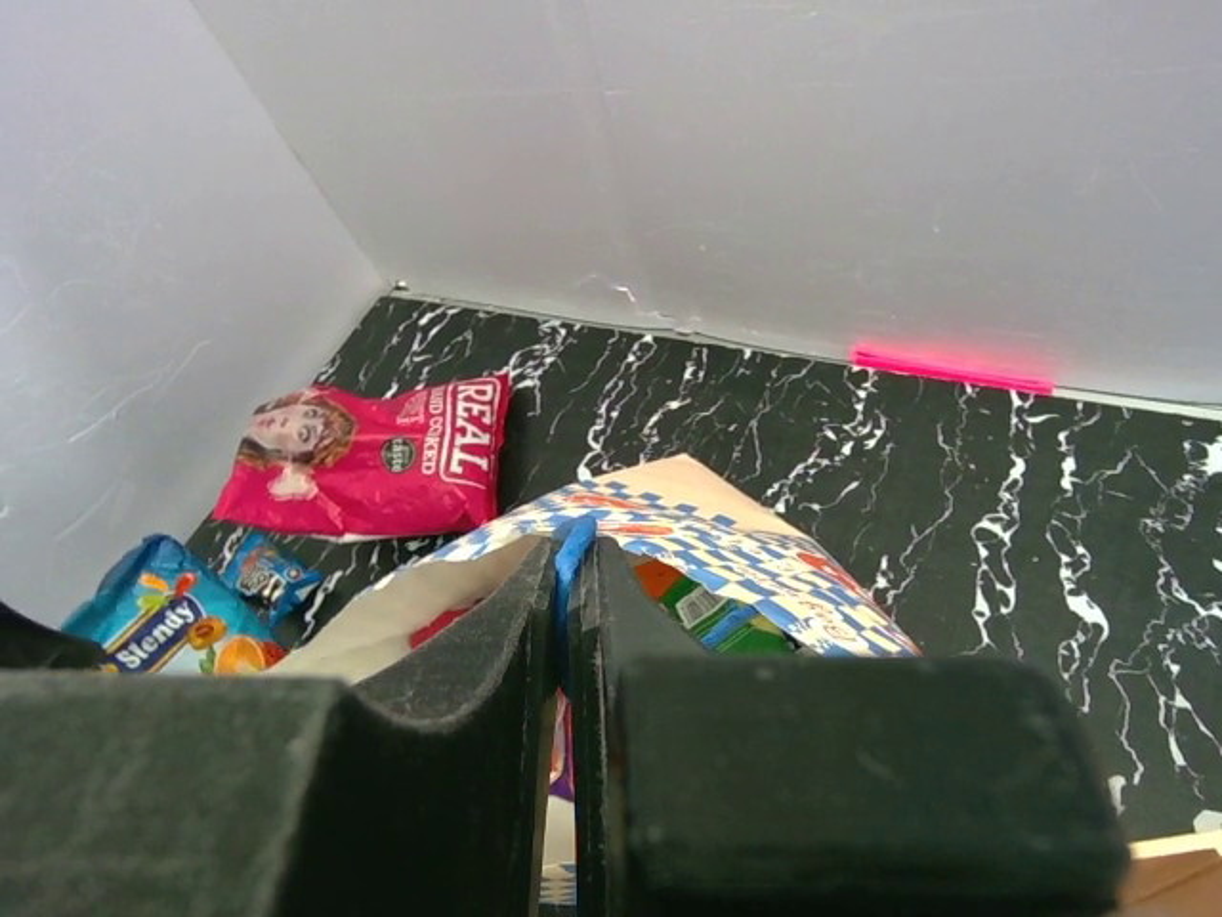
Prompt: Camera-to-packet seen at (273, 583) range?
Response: approx. 648 millimetres

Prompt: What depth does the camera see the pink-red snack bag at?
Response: approx. 650 millimetres

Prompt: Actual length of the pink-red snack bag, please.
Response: approx. 220 millimetres

